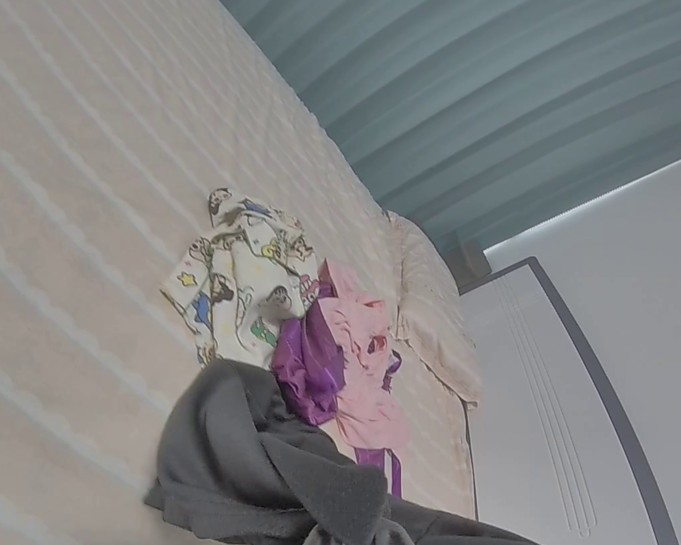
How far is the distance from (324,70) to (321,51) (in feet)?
0.28

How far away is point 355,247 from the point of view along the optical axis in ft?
3.04

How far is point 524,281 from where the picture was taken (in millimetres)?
1294

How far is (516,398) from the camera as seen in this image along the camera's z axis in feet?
2.90

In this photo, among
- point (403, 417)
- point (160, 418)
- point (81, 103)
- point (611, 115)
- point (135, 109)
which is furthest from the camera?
point (611, 115)

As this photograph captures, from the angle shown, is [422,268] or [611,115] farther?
[611,115]

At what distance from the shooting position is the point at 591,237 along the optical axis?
129.7cm

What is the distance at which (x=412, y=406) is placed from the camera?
0.73 m

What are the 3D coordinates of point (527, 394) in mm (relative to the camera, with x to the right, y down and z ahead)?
(543, 335, 872)

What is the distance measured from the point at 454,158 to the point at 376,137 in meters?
0.37

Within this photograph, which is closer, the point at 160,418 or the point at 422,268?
the point at 160,418

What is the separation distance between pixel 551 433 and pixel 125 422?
0.92 meters

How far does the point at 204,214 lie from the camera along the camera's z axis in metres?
0.49

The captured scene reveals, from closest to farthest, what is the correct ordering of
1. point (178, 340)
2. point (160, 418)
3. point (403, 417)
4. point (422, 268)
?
point (160, 418) → point (178, 340) → point (403, 417) → point (422, 268)

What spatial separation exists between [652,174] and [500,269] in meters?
0.97

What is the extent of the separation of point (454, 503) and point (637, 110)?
184.2 cm

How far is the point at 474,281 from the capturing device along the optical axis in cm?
150.3

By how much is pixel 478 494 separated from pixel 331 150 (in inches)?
45.53

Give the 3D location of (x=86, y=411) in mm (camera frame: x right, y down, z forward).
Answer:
(-211, 103, 231)

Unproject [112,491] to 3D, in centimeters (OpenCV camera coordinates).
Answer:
(-18.5, 16.3, 20.8)

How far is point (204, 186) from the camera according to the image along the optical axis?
1.699ft

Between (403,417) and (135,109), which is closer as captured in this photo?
(135,109)

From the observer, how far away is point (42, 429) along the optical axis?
0.19 m
